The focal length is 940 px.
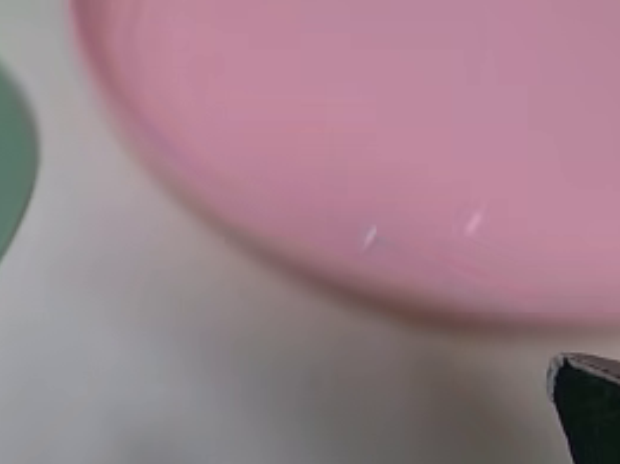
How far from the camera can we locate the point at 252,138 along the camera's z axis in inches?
8.78

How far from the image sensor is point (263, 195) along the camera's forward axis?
0.211 m

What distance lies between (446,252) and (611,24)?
0.327ft

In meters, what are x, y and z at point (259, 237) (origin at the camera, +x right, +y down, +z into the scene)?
(-0.011, 0.001, 0.199)

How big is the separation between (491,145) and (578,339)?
5.6 cm

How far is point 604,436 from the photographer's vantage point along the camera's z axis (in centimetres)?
9.5

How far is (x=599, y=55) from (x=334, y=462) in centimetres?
14.1

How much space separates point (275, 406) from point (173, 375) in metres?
0.021

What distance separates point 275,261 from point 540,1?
12.0 centimetres

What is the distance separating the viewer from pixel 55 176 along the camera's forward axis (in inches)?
8.34

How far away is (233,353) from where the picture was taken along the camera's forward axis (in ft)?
0.621

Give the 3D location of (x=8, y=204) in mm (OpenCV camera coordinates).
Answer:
(-67, -7, 204)

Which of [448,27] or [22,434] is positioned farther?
[448,27]

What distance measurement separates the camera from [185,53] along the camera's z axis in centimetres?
23.7

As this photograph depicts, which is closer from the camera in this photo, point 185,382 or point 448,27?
point 185,382

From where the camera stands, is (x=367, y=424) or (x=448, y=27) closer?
(x=367, y=424)

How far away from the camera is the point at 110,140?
0.729ft

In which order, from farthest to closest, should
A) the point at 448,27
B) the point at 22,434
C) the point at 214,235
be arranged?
the point at 448,27 → the point at 214,235 → the point at 22,434

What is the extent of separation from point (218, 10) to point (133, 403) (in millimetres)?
116

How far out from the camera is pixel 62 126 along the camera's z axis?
22.2 cm

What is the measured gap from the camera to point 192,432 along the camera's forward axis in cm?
17.6

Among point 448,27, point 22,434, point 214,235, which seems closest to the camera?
point 22,434

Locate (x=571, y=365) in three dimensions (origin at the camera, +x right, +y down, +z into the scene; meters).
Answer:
(0.026, 0.014, 0.100)
